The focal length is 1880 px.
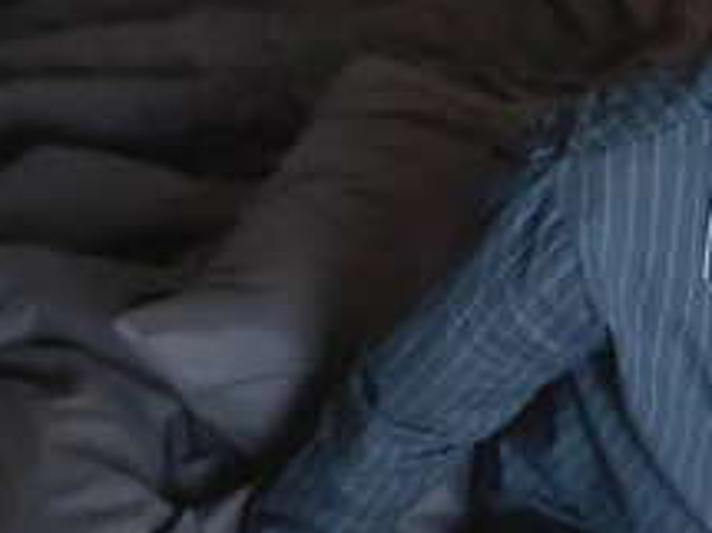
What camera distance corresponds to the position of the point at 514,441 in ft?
4.82

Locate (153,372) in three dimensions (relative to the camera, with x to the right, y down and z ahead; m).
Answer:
(-0.17, 0.09, 1.58)

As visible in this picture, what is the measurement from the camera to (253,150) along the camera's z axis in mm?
2073

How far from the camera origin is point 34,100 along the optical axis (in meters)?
2.11

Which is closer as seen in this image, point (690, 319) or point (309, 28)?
point (690, 319)

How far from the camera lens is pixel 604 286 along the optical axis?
1295 mm

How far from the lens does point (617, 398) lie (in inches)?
54.5

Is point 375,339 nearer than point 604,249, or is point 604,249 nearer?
point 604,249

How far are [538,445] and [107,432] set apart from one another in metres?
0.35

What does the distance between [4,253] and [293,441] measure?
0.35 m

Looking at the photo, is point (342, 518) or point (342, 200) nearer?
point (342, 518)

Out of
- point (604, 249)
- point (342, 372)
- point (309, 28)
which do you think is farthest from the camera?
point (309, 28)

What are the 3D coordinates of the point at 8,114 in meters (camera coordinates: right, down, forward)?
(-0.38, -0.17, 2.12)

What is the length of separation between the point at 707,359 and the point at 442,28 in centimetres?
95

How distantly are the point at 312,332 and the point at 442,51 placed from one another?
0.70 m

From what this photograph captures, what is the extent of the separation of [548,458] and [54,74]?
3.12 feet

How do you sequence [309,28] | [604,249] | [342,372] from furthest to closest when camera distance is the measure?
[309,28] → [342,372] → [604,249]

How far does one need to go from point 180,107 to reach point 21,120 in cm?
18

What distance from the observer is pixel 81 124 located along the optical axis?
6.89 feet

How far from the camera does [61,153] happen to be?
1951 millimetres

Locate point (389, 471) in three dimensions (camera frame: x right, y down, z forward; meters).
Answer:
(0.02, 0.15, 1.36)

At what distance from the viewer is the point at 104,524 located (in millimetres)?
1459

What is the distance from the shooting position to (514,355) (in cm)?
132
